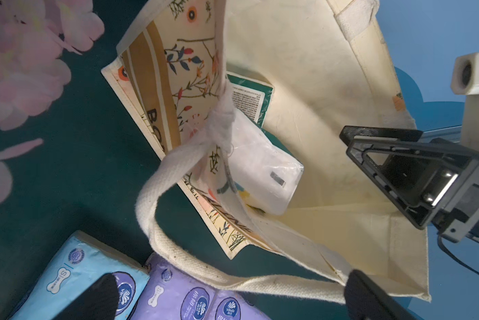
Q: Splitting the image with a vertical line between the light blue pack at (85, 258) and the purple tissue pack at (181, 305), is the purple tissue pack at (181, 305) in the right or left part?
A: right
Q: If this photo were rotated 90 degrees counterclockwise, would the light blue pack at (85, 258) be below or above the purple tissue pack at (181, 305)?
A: below
